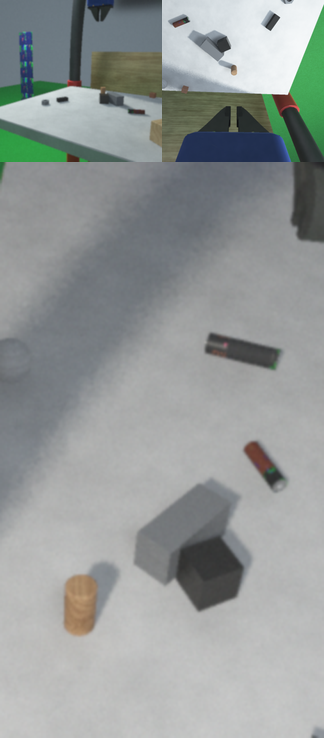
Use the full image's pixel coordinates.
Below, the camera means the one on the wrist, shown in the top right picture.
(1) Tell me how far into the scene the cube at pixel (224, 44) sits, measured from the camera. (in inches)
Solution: ~14.6 in
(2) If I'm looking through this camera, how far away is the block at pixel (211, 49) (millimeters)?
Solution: ~374 mm
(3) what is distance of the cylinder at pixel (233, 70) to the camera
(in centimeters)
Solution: ~41.7 cm
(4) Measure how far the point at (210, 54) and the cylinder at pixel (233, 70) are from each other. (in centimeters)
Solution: ~9.3 cm
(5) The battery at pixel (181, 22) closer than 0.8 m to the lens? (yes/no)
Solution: Yes
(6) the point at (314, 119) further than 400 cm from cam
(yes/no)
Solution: No
